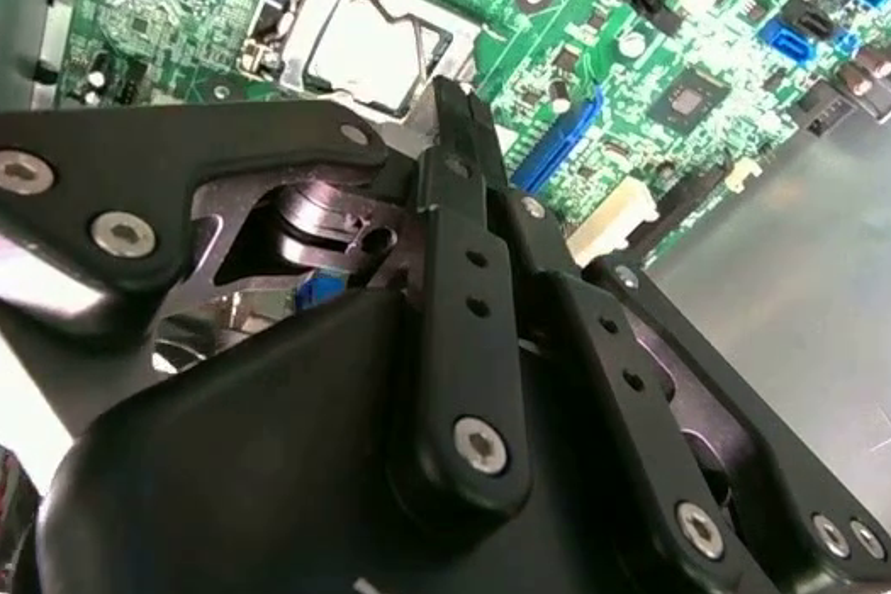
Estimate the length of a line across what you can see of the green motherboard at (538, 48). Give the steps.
Real size ≈ 27.2 cm
Opposite edges: (67, 48), (885, 48)
Apparent size = 885 − 67 = 818 px
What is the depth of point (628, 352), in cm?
9.8
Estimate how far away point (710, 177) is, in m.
0.248
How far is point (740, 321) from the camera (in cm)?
25.7
